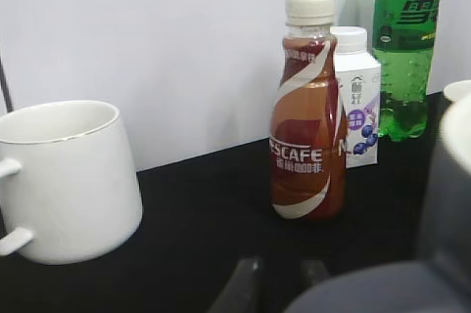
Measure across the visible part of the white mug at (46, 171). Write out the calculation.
Physical size ~ 11.6 cm
Endpoints: (34, 105), (64, 263)
Size in pixels = sqrt((64 - 34)**2 + (263 - 105)**2) = 161 px
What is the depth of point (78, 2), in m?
0.373
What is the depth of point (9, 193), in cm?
30.2
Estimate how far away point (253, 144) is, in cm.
49.4
